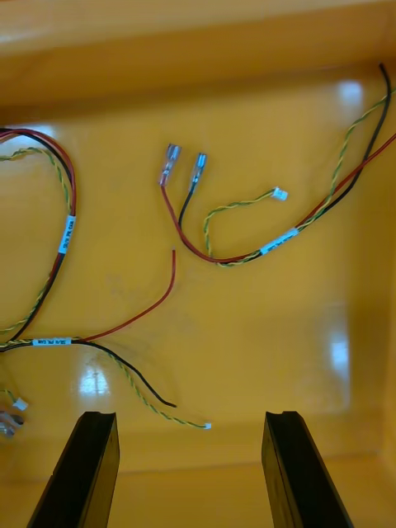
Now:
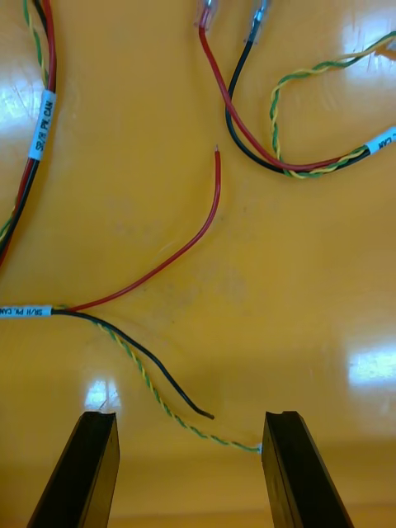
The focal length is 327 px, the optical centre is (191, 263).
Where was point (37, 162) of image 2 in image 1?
[64, 254]
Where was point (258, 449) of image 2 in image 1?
[205, 426]
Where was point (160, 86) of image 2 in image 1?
[138, 213]
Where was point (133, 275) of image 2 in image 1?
[122, 319]
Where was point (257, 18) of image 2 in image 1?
[194, 181]
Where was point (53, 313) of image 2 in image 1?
[72, 342]
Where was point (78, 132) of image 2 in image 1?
[89, 237]
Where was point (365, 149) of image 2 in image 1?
[260, 252]
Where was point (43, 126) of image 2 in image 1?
[67, 235]
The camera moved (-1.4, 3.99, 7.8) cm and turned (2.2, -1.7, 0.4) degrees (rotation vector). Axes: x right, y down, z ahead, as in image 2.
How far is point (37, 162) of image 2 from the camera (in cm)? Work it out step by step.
Same point in image 1: (64, 254)
Lens distortion: small
With the camera's turn undone = (64, 254) rotated by (-2.2, 1.7, -0.4) degrees = (75, 267)
Disparity in y = 267 − 162 = 105 px
Pixels from centre = 267 − 263 = 4 px
Depth = (focal length × move down − pixels from centre × move ahead) / disparity = (327 × 3.99 − 4 × 7.8) / 105 = (1304.73 − 31.2) / 105 = 1273.53 / 105 = 12.1 cm
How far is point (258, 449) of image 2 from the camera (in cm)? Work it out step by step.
Same point in image 1: (205, 426)
Lens distortion: small
With the camera's turn undone = (205, 426) rotated by (-2.2, 1.7, -0.4) degrees = (216, 442)
Disparity in x = 216 − 258 = -42 px
Pixels from centre = 216 − 191 = 25 px
Depth = (focal length × move right − pixels from centre × move ahead) / disparity = (327 × (-1.4) − 25 × 7.8) / (-42) = (-457.8 − 195) / (-42) = -652.8 / (-42) = 15.5 cm
